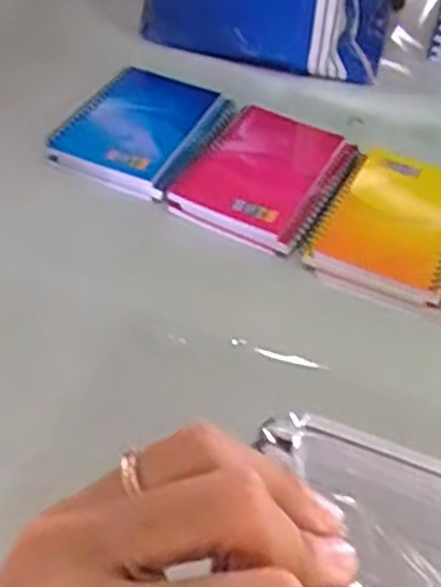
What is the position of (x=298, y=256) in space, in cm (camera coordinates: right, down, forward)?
(4.9, -2.4, 46.0)

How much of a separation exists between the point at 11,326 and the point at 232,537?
0.281m

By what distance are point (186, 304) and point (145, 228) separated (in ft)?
0.227

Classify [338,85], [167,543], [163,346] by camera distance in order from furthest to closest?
[338,85] → [163,346] → [167,543]

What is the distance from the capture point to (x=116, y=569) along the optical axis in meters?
0.171

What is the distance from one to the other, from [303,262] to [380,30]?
290mm

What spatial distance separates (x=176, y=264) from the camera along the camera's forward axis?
1.474 feet

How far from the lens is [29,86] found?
1.956 feet

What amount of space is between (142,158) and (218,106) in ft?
0.277

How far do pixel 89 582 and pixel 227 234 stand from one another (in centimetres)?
31.6

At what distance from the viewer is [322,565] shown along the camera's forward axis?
0.632ft

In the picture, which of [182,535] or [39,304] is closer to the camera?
[182,535]

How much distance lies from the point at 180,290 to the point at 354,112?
0.230 meters

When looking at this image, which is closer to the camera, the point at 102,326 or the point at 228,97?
the point at 102,326

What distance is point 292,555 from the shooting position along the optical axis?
181 mm

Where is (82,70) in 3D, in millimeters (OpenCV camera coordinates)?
(-121, -197, 638)

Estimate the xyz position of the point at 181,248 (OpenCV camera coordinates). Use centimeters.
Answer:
(-2.4, -2.8, 45.7)

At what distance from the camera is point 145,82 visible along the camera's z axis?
54.7cm

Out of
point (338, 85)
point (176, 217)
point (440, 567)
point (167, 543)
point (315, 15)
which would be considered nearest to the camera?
point (167, 543)

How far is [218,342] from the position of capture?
416 millimetres

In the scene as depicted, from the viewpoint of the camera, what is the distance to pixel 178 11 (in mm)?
593

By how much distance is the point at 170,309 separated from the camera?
16.87 inches

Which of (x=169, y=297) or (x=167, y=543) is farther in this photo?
(x=169, y=297)
